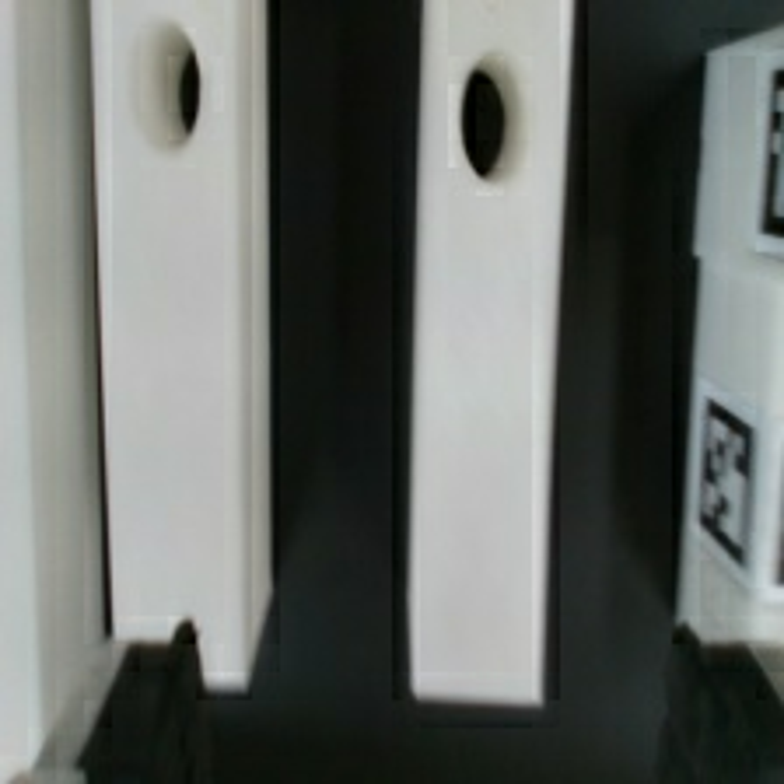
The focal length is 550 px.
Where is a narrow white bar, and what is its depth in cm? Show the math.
Pixel: (488, 250)
Edges: (413, 347), (553, 353)
Size in the image = sqrt((553 - 413)**2 + (353 - 347)**2) = 140 px
Actual size ~ 3.1 cm
Depth = focal length * actual size / size in the image = 550 * 3.1 / 140 = 12.2 cm
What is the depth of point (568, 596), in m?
0.162
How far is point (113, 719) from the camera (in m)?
0.070
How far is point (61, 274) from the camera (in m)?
0.142
